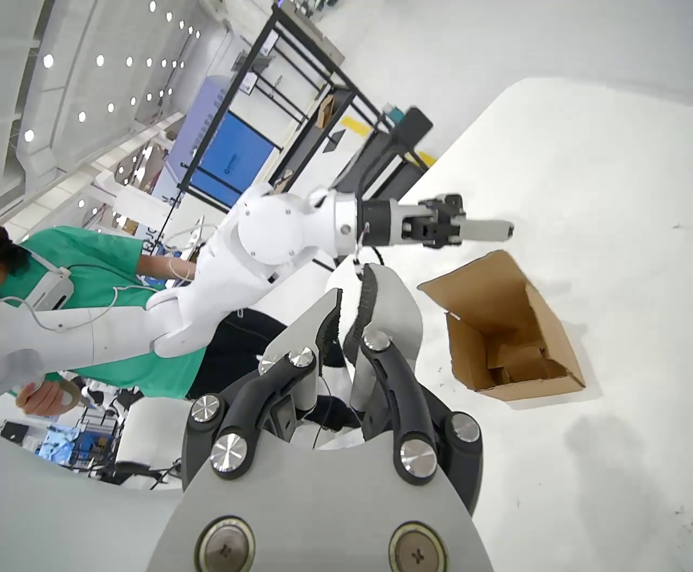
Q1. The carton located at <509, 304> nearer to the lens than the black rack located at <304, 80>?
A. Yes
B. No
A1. A

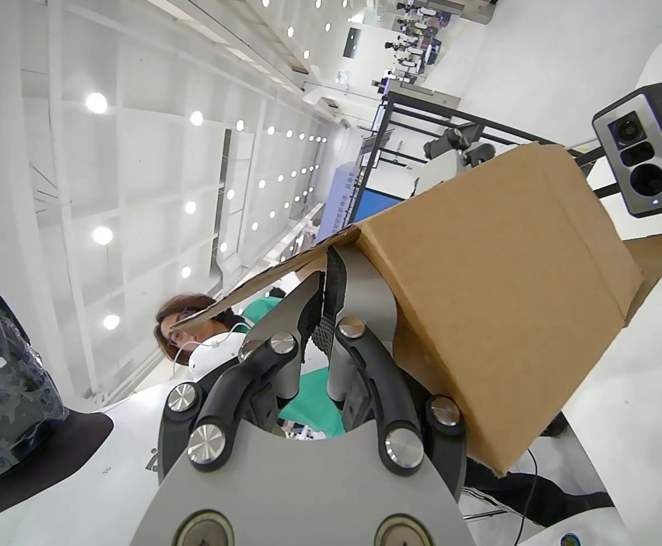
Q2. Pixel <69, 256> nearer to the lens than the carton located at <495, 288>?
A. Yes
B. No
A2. B

